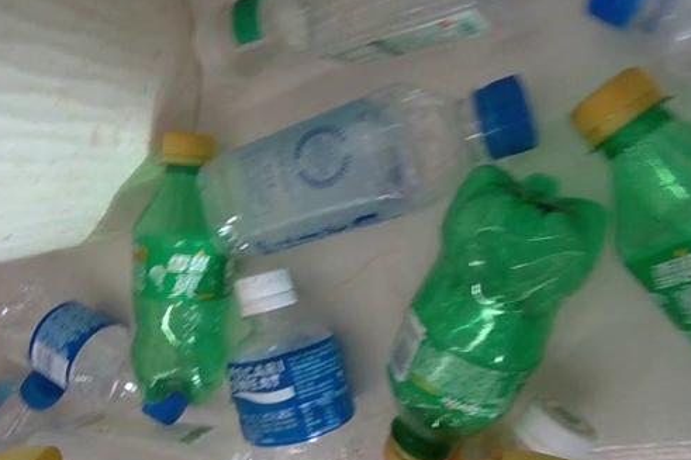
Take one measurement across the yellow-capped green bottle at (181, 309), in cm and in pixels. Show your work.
Physical size ≈ 17.7 cm
Edges: (180, 406), (183, 134)
Apparent size = √((183 − 180)² + (406 − 134)²) = 272 px
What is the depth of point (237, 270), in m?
0.337
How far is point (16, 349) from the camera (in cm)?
39.4
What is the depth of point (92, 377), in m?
0.367
